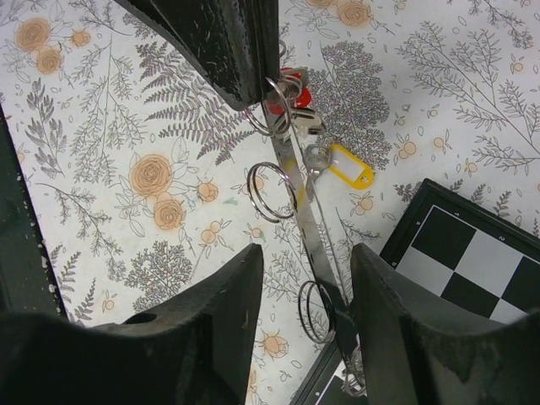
Input: Farther one, the spot at 9,104 or the spot at 225,369?
Output: the spot at 9,104
Input: If you stretched a string from the spot at 225,369 straight to the spot at 323,94, how long would it be?
Output: ~0.28 metres
Input: Measure the straight-line distance from the spot at 28,364 to the spot at 9,104.
Output: ~0.45 metres
Input: Find the depth of the spot at 52,71.
Output: ~0.39 metres
Input: Is it the spot at 323,94 or the spot at 28,364 that's farther from the camera?
Output: the spot at 323,94
